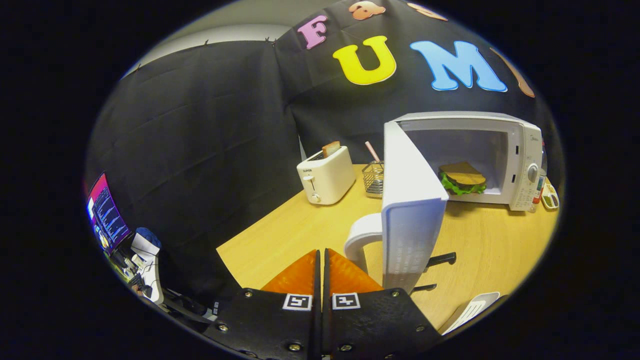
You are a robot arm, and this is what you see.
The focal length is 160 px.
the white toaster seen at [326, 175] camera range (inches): 19.0
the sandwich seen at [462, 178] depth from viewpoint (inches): 10.5
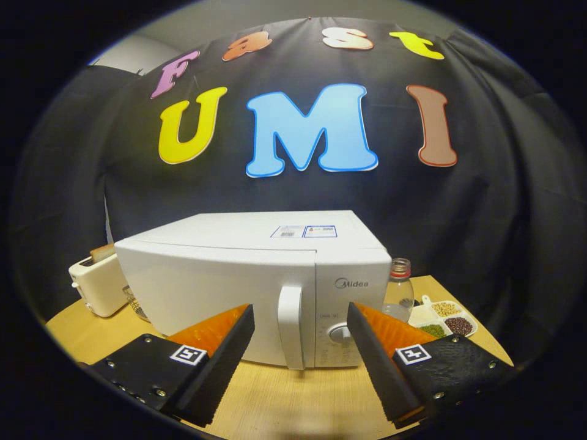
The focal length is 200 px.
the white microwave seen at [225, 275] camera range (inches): 7.1
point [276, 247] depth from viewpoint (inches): 7.7
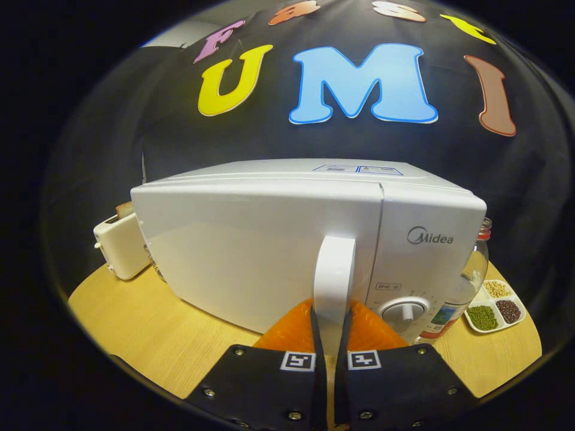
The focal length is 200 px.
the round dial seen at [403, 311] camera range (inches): 4.1
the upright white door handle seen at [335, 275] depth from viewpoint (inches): 3.7
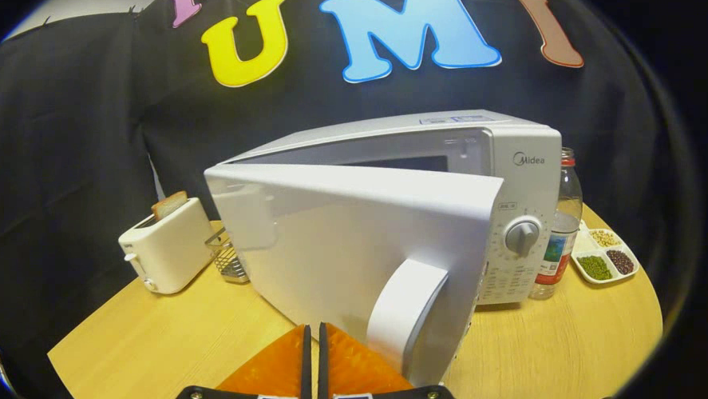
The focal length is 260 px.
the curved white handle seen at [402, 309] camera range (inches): 3.9
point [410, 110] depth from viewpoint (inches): 20.7
